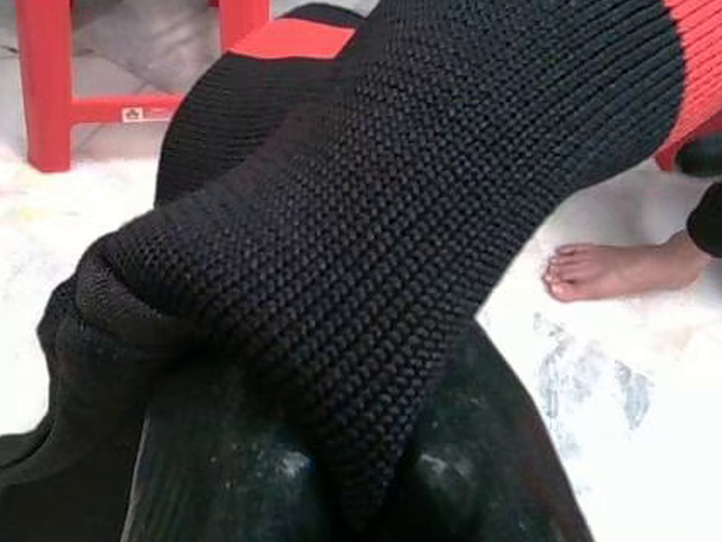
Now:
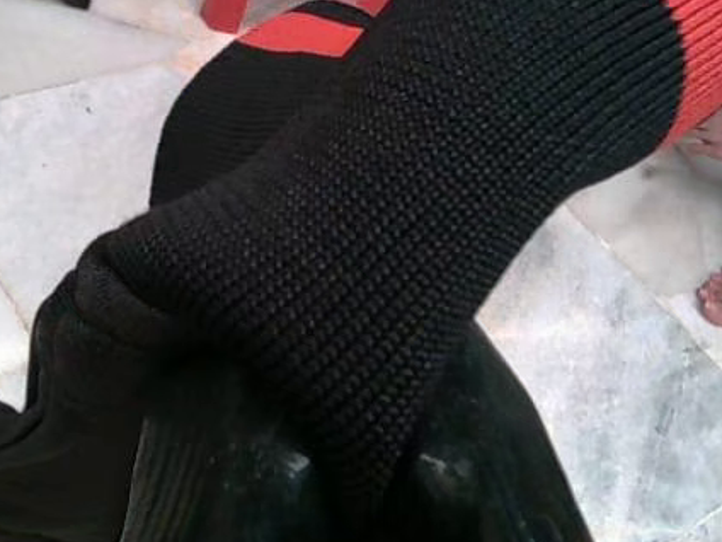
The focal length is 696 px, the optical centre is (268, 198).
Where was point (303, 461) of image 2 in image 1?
on the gripper
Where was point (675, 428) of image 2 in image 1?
[562, 408]
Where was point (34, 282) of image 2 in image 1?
out of view
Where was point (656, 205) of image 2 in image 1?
hidden
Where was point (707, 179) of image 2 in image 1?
hidden
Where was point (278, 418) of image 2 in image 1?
on the gripper
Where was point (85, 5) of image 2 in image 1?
out of view
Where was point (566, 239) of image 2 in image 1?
hidden
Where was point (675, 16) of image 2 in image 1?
on the gripper
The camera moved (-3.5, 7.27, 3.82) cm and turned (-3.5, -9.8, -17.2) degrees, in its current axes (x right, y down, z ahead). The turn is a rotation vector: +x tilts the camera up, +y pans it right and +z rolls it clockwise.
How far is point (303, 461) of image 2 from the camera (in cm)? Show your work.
In image 1: it moves with the camera, so can't triangulate
Estimated depth ≈ 5.7 cm
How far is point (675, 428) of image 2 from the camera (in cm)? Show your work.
In image 1: (562, 408)
Lens distortion: small
With the camera's turn undone = (562, 408) rotated by (3.5, 9.8, 17.2) degrees = (628, 478)
Disparity in y = 478 − 428 = 50 px
Pixels from centre = 478 − 198 = 280 px
Depth = (focal length × move down − pixels from centre × move ahead) / disparity = (696 × 7.27 − 280 × 3.82) / 50 = (5059.92 − 1069.6) / 50 = 3990.32 / 50 = 79.8 cm
